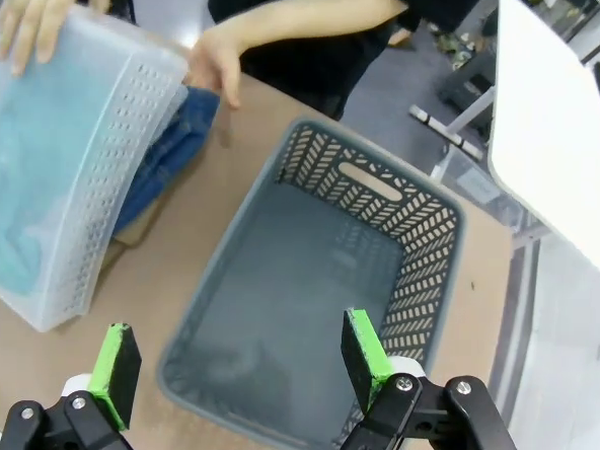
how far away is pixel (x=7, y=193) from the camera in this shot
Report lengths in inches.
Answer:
Looks like 10.2 in.
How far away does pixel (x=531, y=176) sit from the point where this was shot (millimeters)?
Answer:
Close to 673 mm.
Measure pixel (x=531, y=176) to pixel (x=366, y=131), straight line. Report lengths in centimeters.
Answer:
115.0 cm or so.
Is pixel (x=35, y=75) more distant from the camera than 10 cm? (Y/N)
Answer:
Y
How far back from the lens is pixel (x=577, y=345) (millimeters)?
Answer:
Roughly 1199 mm from the viewpoint.
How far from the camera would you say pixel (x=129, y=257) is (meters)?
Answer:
0.389 m or so.
